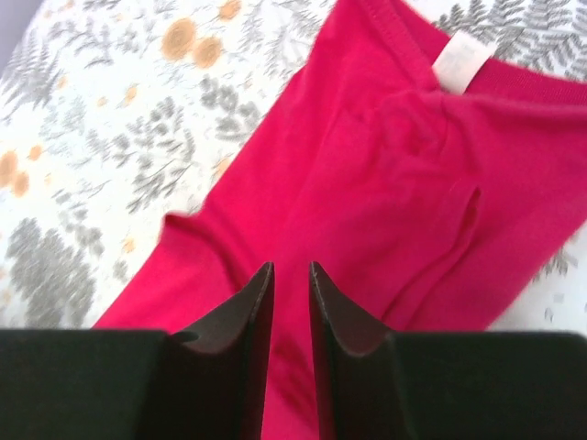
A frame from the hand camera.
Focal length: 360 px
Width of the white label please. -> 0.031 metres.
